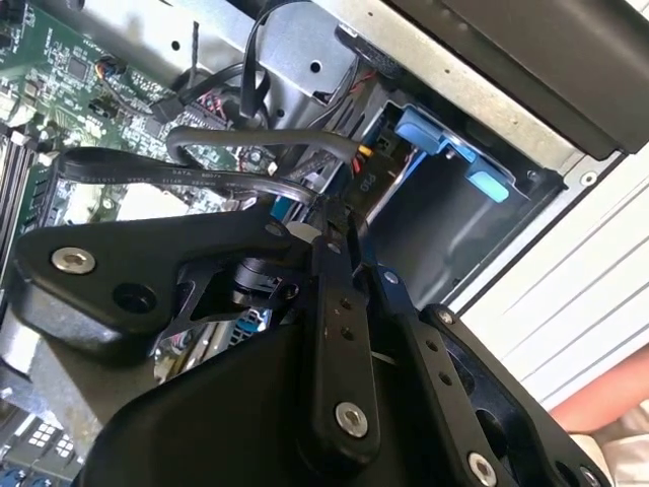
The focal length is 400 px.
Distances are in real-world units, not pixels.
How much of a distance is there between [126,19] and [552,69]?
10.40 inches

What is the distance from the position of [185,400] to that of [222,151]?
0.249m

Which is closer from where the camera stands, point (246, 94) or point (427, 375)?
point (427, 375)

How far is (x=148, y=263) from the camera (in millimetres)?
79

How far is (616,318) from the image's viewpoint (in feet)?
1.201

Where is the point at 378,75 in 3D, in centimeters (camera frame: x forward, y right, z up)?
(18.5, 2.6, 7.7)

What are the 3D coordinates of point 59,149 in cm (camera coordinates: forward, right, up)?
(29.5, -19.6, 6.9)

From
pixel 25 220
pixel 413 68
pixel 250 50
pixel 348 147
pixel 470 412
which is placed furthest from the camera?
pixel 25 220

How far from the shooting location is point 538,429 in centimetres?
8.3

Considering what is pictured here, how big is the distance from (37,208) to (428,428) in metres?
0.343

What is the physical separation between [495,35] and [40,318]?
0.130m

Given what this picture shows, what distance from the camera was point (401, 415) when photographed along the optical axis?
3.05 inches

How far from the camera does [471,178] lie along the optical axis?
145 millimetres

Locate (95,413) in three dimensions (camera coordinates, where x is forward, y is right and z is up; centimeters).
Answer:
(6.1, -3.5, -2.6)

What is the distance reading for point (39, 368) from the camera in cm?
6.8

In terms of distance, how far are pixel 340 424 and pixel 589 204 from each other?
333mm

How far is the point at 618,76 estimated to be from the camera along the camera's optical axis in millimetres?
118

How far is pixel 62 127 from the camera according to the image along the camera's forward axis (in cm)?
28.7

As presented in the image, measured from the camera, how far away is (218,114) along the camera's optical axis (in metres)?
0.272

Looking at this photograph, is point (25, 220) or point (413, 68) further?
point (25, 220)

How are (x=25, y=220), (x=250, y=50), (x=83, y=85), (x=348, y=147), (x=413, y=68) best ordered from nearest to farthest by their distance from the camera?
(x=413, y=68)
(x=348, y=147)
(x=250, y=50)
(x=83, y=85)
(x=25, y=220)

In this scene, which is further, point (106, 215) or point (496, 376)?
point (106, 215)
